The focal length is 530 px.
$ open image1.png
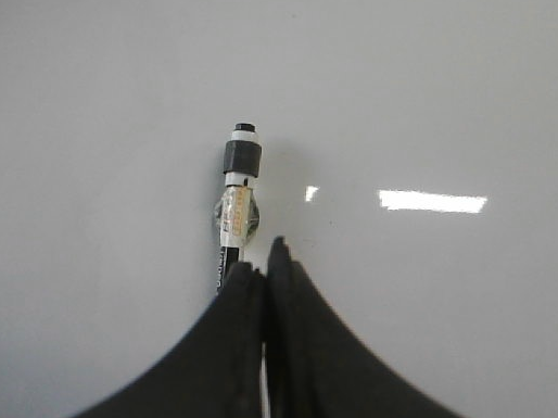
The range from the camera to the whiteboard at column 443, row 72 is 37.2cm.
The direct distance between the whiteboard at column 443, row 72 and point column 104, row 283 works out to 27.5cm.
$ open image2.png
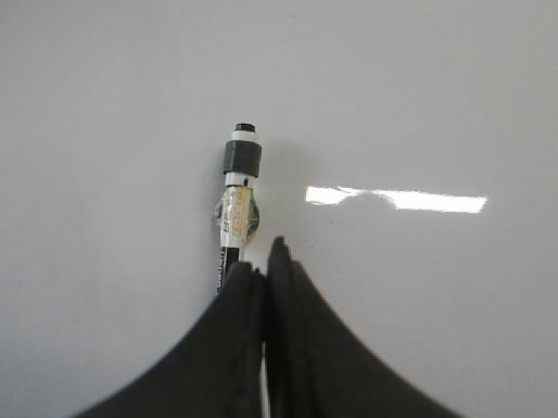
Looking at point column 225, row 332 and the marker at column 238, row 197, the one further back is the marker at column 238, row 197.
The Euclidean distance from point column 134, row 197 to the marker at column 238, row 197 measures 7.7cm.
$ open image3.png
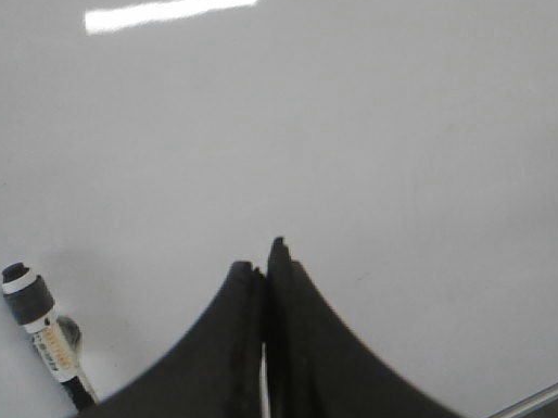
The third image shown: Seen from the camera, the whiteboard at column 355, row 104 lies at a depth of 40.4cm.
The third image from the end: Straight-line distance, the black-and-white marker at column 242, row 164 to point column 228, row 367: 26.5cm.
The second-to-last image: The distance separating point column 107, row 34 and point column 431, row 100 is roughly 23.2cm.
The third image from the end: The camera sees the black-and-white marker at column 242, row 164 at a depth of 33.7cm.
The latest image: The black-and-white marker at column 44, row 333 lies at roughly 33.5cm from the camera.
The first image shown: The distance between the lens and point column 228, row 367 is 7.8cm.
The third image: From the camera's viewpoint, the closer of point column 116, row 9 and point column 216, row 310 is point column 216, row 310.
